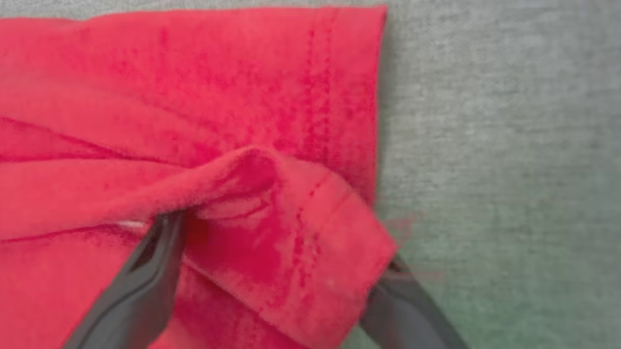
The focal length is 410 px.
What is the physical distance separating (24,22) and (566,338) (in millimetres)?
185

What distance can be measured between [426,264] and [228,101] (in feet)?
0.219

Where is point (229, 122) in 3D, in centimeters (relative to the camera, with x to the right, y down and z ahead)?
(-2.3, -1.5, 11.1)

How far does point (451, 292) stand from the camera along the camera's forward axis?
9.8 centimetres

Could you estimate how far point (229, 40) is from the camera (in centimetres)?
11.0

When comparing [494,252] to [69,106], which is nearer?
[494,252]

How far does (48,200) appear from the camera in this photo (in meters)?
0.114

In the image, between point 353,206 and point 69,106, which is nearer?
point 353,206

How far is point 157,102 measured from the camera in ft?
0.384

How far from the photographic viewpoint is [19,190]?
0.389 ft

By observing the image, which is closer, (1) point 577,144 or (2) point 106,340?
(2) point 106,340

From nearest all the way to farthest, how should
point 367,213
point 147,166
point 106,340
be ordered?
point 106,340 → point 367,213 → point 147,166

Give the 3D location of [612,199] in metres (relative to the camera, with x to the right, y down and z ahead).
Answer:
(0.065, 0.005, 0.093)

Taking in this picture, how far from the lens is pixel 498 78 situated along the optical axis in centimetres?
10.0

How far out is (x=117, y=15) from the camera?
122mm

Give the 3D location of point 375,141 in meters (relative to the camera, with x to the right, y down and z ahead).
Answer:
(0.016, -0.008, 0.103)

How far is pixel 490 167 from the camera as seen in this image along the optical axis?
9.9 centimetres

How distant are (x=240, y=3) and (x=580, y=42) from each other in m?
0.085

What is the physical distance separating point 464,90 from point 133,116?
0.292 feet

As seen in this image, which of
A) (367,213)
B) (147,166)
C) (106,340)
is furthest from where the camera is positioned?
(147,166)

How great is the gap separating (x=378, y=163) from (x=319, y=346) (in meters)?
0.046

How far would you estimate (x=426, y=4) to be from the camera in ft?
0.347

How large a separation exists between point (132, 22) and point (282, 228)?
8.0 centimetres
